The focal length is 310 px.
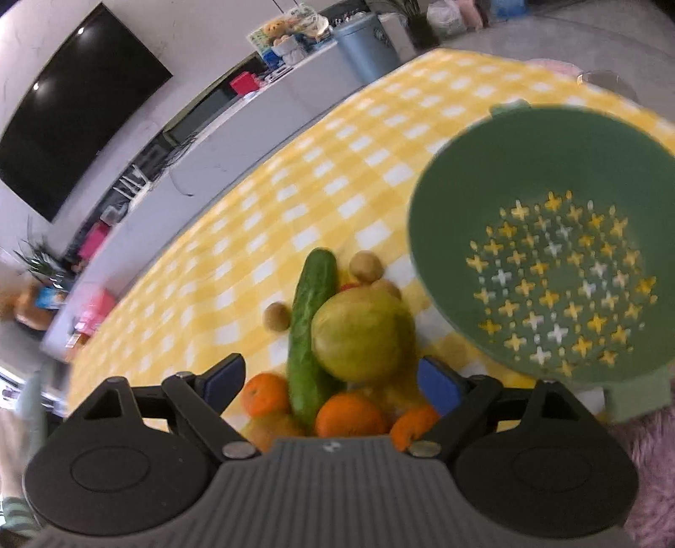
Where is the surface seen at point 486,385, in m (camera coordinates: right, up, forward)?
(0.046, -0.031, 0.083)

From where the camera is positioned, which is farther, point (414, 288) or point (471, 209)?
point (414, 288)

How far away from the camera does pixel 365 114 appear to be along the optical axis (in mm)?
442

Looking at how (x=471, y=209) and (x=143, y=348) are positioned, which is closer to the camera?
(x=471, y=209)

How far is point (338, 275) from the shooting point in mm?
295

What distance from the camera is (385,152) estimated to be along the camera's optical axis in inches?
14.21

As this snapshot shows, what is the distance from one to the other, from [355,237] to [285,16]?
1741mm

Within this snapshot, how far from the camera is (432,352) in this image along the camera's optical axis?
0.21 m

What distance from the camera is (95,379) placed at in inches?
19.02

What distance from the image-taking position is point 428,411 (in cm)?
16.7

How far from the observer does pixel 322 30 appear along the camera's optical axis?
131.9 centimetres

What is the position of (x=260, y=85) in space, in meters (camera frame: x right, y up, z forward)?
(-0.389, 1.059, 1.425)

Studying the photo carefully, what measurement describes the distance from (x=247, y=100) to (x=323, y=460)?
1.71 meters

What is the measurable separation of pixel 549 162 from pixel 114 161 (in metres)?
2.04

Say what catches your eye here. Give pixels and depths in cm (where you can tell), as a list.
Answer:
- green colander (544, 168): 19.6 cm
- cucumber (305, 333)
- large green pear (363, 335): 18.3 cm

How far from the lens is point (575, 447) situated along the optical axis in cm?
4.8

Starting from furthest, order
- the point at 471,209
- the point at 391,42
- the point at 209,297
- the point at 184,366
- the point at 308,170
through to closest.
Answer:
the point at 391,42, the point at 308,170, the point at 209,297, the point at 184,366, the point at 471,209

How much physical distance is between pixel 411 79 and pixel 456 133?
214mm
